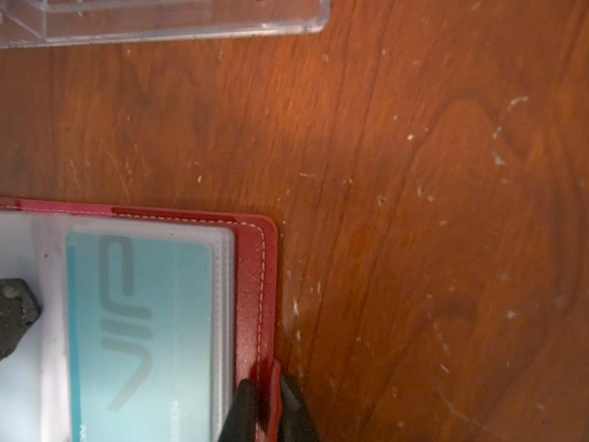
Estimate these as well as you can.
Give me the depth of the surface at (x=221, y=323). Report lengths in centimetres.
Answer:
around 9.4 cm
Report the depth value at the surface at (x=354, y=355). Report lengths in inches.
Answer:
around 3.7 in
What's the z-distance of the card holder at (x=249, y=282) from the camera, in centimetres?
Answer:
around 9.6 cm
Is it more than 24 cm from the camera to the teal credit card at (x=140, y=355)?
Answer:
no
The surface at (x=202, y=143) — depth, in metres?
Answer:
around 0.098 m
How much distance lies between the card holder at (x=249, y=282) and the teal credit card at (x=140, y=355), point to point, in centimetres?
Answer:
around 4.3 cm
